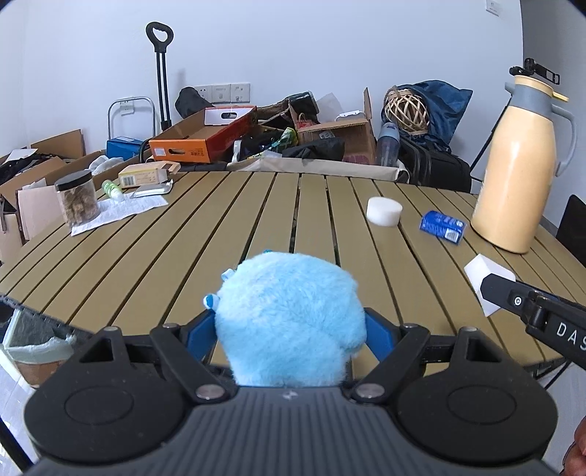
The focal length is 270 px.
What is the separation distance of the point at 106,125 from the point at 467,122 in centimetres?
182.3

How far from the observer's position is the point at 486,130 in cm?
102.0

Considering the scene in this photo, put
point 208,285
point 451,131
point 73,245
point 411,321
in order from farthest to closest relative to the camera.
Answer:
point 451,131 > point 73,245 > point 208,285 > point 411,321

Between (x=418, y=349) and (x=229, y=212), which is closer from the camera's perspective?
(x=418, y=349)

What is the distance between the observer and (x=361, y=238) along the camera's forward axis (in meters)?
0.40

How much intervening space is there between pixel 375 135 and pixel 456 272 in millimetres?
944

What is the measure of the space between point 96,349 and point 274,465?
2.89 inches

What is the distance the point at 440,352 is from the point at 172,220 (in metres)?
0.45

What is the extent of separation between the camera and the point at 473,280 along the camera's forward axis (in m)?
0.17

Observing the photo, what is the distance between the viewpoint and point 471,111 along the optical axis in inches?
38.95

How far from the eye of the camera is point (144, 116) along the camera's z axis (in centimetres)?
110.0

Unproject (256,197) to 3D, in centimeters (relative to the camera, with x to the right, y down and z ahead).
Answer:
(-6.8, -9.1, 52.7)

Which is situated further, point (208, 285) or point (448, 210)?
point (448, 210)

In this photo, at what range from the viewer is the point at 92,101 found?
40.42 inches

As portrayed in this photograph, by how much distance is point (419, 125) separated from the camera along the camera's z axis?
0.93 metres

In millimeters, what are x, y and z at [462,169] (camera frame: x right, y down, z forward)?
(604, -265, 805)

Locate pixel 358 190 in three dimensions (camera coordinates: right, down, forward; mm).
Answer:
(147, -118, 582)

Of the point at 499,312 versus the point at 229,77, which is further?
the point at 229,77

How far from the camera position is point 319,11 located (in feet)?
2.78

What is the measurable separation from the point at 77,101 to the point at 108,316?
1.54 m

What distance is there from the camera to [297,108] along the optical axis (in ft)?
3.08

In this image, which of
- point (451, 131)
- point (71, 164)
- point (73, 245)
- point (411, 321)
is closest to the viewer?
point (411, 321)

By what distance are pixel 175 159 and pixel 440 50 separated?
1208 millimetres
